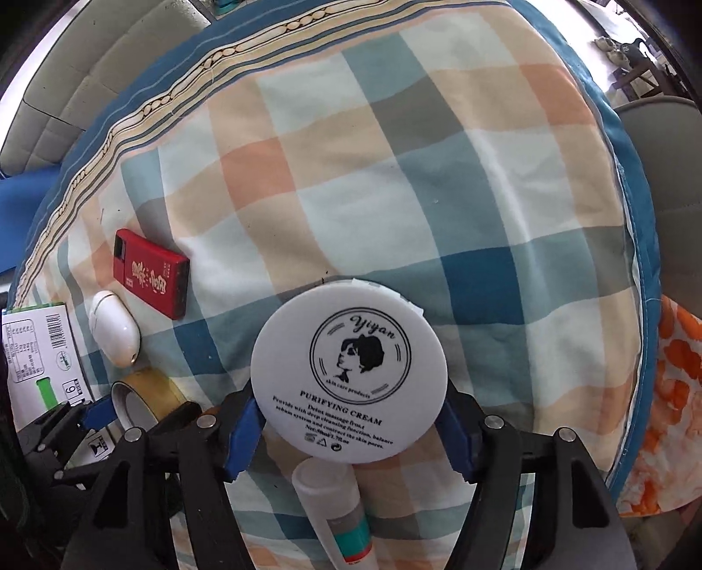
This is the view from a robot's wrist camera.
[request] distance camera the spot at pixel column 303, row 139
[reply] About 10.4 centimetres.
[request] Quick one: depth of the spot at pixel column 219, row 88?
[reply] About 10.2 centimetres.
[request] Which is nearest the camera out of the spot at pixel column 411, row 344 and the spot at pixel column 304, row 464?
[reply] The spot at pixel column 411, row 344.
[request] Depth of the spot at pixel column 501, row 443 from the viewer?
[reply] About 6.3 centimetres.
